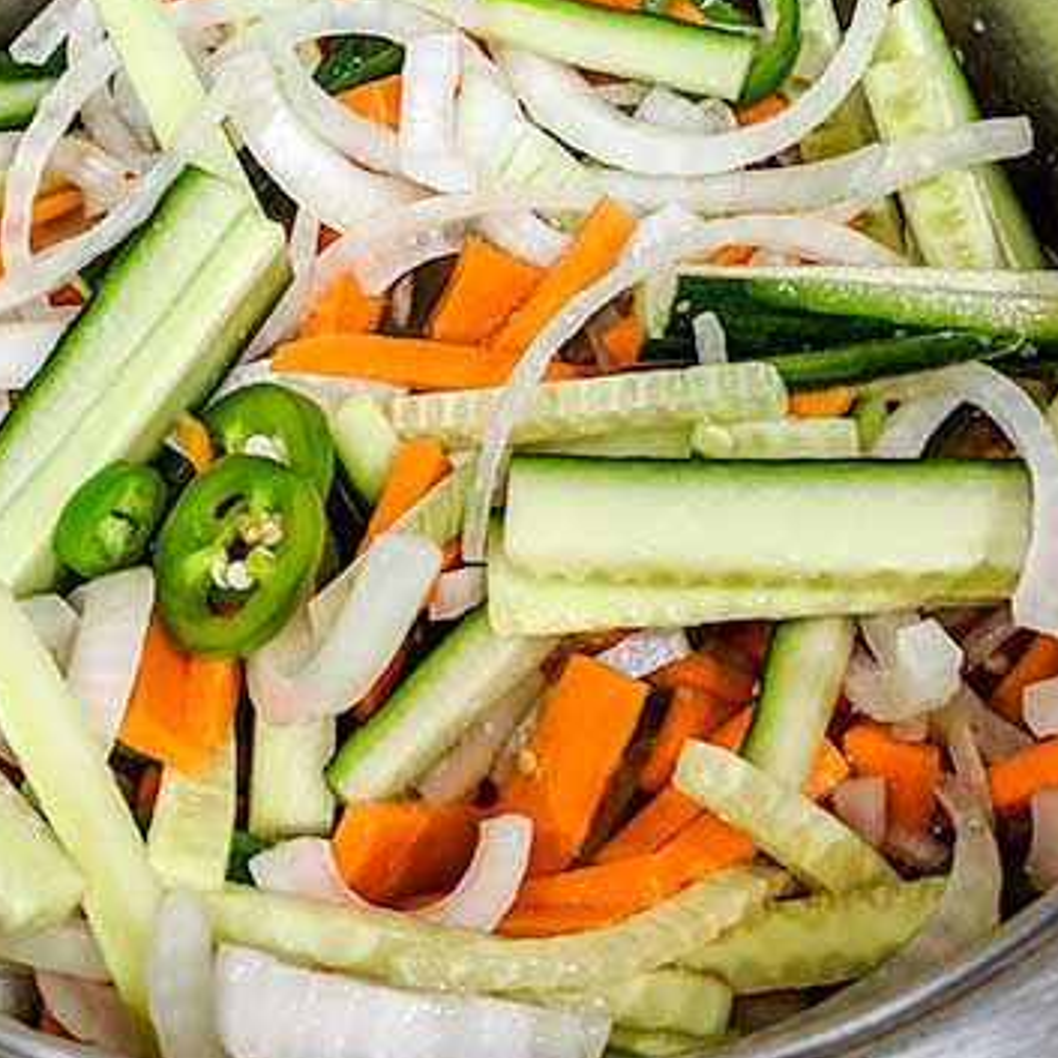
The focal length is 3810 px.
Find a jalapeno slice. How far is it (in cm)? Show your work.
Position in the image: (238, 555)
Endpoints: (193, 654), (280, 463)
Apparent size = √((280 - 193)² + (654 - 463)²) = 210 px
Actual size ≈ 3.5 cm
Distance = focal length · actual size / apparent size = 3810 · 3.5 / 210 = 63.5 cm
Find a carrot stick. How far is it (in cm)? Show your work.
Position in the image: (403, 361)
Endpoints: (274, 355), (582, 373)
Apparent size = √((582 - 274)² + (373 - 355)²) = 309 px
Actual size ≈ 5.4 cm
Distance = focal length · actual size / apparent size = 3810 · 5.4 / 309 = 66.6 cm
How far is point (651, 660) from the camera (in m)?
0.639
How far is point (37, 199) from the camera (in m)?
0.707
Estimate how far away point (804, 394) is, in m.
0.665
